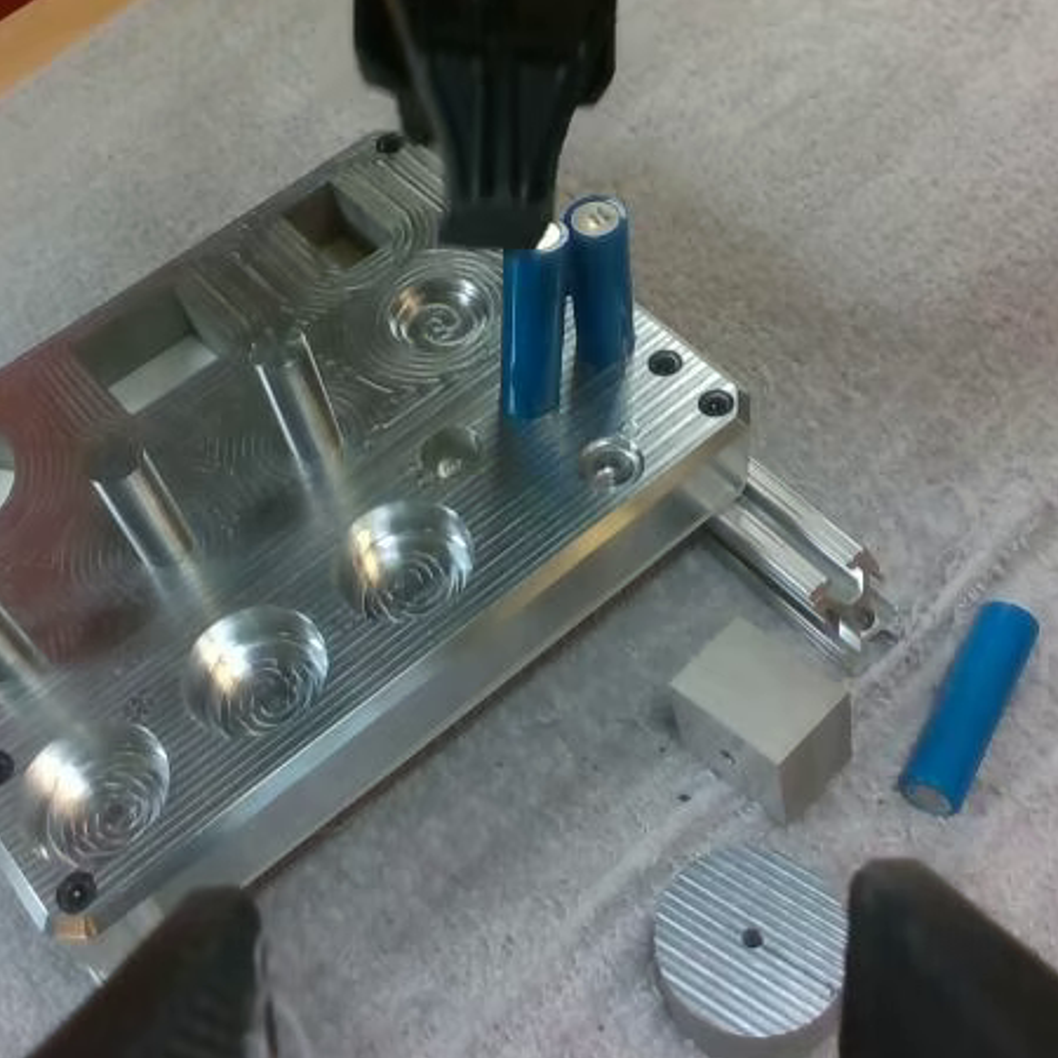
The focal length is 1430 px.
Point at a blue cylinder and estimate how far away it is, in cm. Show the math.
Pixel: (939, 777)
Endpoints: (923, 810), (1015, 606)
Size in the image = sqrt((1015 - 923)^2 + (810 - 606)^2) = 224 px
Actual size ≈ 6.8 cm
Distance = focal length * actual size / size in the image = 1430 * 6.8 / 224 = 43.4 cm
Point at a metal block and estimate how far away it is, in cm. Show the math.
Pixel: (765, 722)
Endpoints: (694, 661), (834, 772)
Size in the image = sqrt((834 - 694)^2 + (772 - 661)^2) = 179 px
Actual size ≈ 5.2 cm
Distance = focal length * actual size / size in the image = 1430 * 5.2 / 179 = 41.5 cm
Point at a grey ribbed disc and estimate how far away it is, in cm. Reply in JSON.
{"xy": [751, 929], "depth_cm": 36.7}
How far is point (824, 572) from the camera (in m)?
0.429
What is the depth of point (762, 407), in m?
0.491
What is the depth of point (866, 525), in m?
0.460
